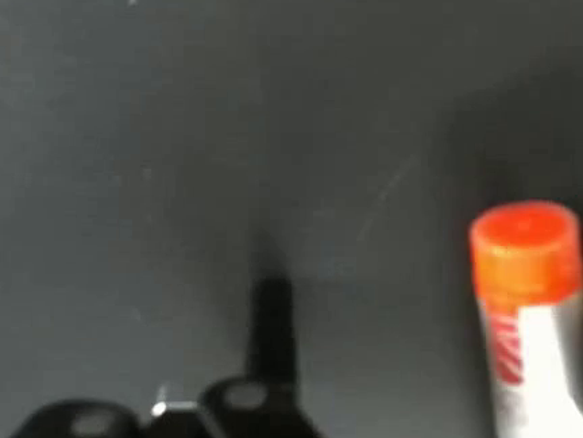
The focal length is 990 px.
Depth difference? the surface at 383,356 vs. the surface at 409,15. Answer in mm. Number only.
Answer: 28
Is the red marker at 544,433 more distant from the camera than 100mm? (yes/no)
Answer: yes
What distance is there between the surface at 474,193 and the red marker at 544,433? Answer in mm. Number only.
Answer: 42
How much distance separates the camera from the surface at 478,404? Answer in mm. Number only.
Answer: 180
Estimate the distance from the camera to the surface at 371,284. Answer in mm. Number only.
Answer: 168
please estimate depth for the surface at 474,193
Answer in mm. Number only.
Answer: 160
